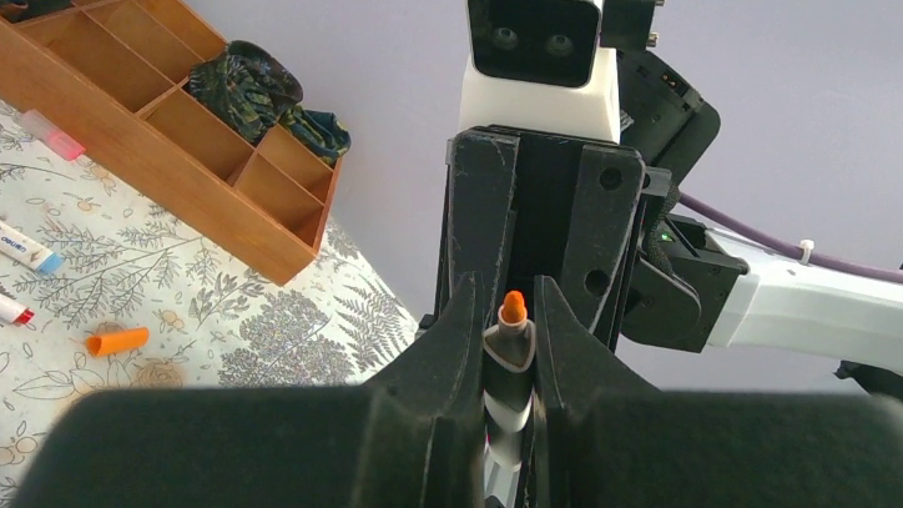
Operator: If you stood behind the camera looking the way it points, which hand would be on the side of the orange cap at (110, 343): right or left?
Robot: Left.
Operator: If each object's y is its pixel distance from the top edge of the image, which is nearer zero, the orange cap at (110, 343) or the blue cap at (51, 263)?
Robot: The blue cap.
